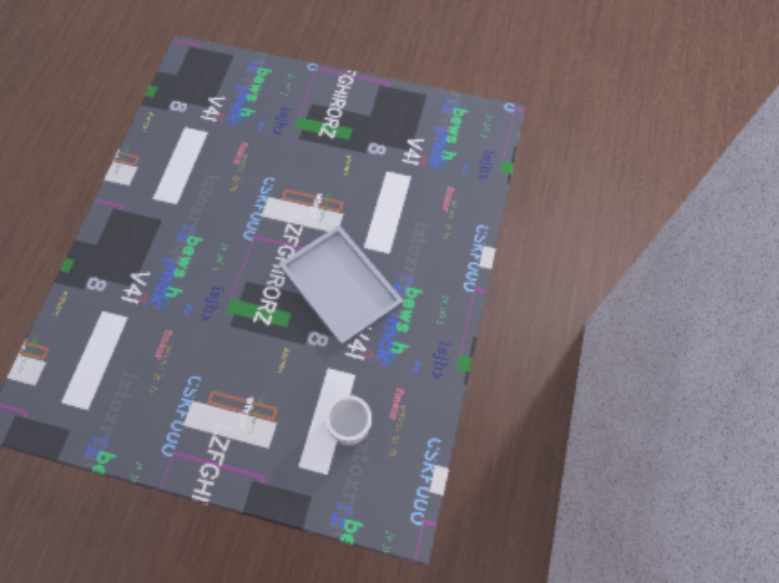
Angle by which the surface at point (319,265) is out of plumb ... 90 degrees
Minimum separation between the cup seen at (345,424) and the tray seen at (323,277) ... 0.09 m
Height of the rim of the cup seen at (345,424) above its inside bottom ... 0.04 m
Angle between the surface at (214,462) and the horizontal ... 0 degrees
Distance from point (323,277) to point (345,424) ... 0.24 m
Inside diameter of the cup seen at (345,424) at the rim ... 0.05 m
